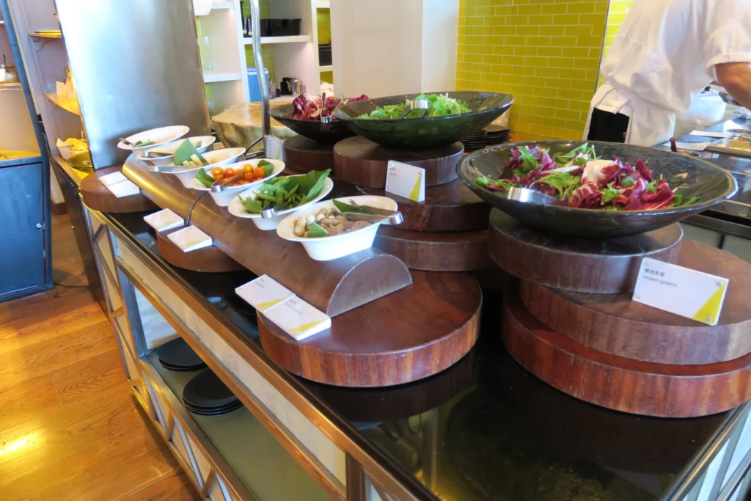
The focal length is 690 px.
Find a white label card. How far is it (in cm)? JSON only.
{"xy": [680, 290], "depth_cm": 87.6}
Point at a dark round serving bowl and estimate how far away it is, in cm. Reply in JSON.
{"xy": [596, 219], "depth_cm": 87.9}
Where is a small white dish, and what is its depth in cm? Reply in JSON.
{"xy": [336, 240], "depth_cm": 101.5}
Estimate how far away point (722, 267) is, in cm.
99.2
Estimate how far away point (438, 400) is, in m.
0.96
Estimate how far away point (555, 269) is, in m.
0.94
